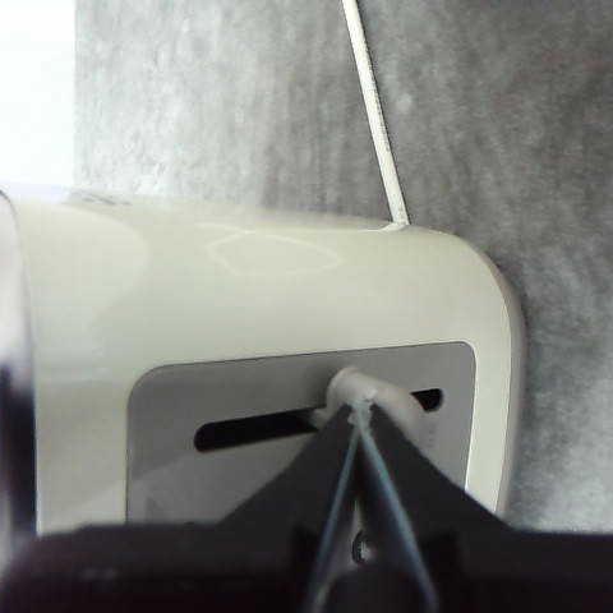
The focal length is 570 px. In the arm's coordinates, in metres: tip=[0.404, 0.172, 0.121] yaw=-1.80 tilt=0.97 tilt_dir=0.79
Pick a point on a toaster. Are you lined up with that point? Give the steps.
Toaster: at (146, 344)
Going straight down, the gripper lands at: (607, 397)
Offset right in the picture ≈ -0.021 m
Offset up in the picture ≈ 0.017 m
Picture right, in the arm's axes = (cos(yaw), sin(yaw)) = (cos(-1.80), sin(-1.80)) = (-0.227, -0.974)
Picture up, in the arm's axes = (-sin(yaw), cos(yaw)) = (0.974, -0.227)
Move = offset right × picture right + offset up × picture up = -0.021 × (-0.227, -0.974) + 0.017 × (0.974, -0.227) = (0.021, 0.017) m
Target = tip + move = (0.404, 0.172) + (0.021, 0.017) = (0.425, 0.189) m
Length of the move = √(0.021² + 0.017²) = 0.027 m
Lined up (within 0.02 m)? 0.027 ≥ 0.02, so no
